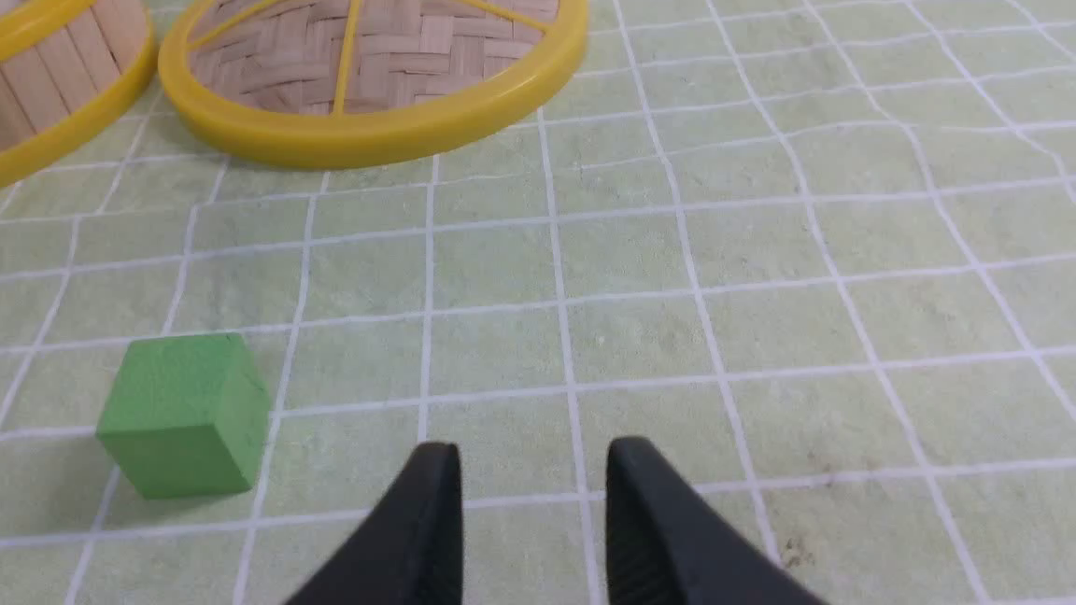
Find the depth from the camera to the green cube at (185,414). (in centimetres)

roughly 23.5 centimetres

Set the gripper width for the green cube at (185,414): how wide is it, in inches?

roughly 2.0 inches

